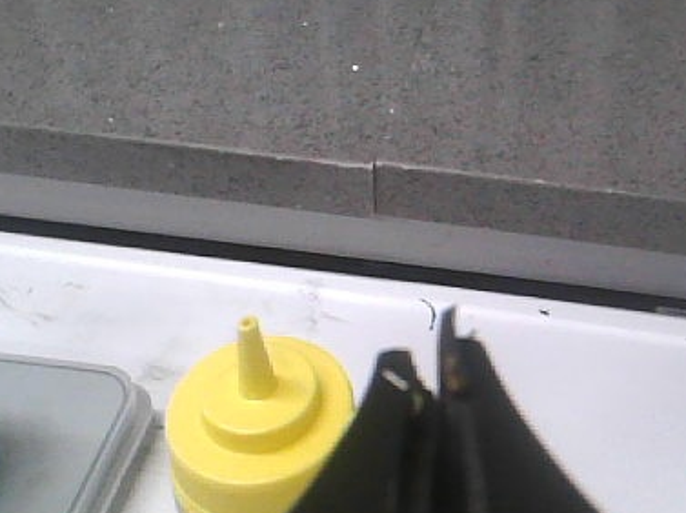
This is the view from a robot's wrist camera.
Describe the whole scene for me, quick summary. Dark, blurry gripper fingers reach in from the bottom edge over a white, slightly scuffed surface. A yellow bottle with a pointed nozzle stands next to them, and part of a grey-lidded container shows at the lower left. A grey speckled slab with a seam in its front edge fills the top of the frame.
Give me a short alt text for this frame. Wrist camera view of a yellow squeeze bottle on a white surface, with dark gripper fingers in front and a grey speckled slab behind.
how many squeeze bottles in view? There is one squeeze bottle.
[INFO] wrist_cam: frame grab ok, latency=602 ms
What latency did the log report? 602 ms
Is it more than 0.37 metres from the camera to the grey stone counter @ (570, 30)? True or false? True.
